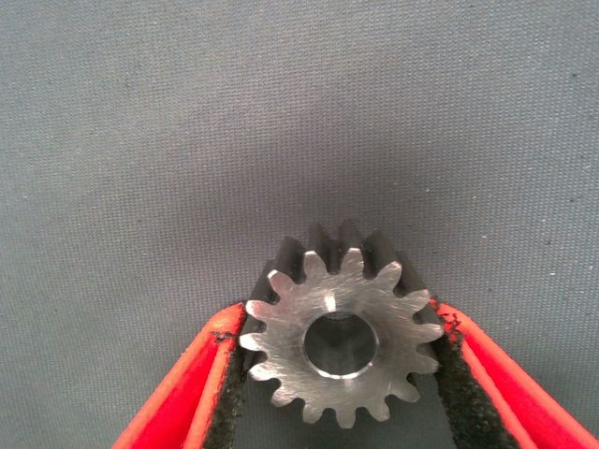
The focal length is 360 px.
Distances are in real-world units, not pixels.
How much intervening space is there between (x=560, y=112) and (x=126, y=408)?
13.2cm

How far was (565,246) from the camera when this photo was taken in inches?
3.33

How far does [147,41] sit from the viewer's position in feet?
0.252

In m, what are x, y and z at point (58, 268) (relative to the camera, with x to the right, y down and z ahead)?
(-0.063, 0.013, 0.091)

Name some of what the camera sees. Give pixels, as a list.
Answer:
- smaller gear [339, 345]

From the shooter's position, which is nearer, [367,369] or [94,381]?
[367,369]

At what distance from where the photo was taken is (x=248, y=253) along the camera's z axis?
0.289ft

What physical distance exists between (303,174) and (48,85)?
0.061 meters

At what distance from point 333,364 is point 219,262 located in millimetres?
36

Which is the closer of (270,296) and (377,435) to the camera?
(270,296)

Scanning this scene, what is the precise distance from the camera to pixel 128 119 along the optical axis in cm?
8.1

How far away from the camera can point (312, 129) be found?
0.264ft

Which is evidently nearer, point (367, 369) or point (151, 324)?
point (367, 369)

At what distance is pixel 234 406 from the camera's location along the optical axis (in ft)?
0.255

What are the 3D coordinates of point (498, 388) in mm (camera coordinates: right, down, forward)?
(36, 32, 66)

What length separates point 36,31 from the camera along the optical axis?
0.255 ft

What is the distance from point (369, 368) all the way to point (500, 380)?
24mm

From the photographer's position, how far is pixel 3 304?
94mm
